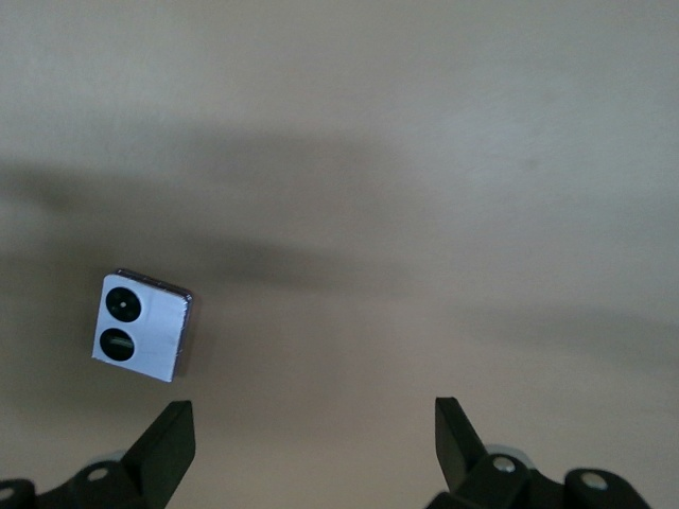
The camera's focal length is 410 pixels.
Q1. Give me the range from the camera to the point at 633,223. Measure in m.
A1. Somewhere near 0.303 m.

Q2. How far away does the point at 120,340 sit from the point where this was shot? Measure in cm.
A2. About 35.1 cm.

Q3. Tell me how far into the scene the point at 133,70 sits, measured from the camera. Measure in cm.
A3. 30.9 cm, roughly.

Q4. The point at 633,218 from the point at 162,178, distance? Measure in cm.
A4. roughly 36.3 cm

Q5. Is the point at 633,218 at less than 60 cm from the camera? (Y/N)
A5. Y

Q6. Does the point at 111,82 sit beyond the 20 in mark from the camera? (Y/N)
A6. N

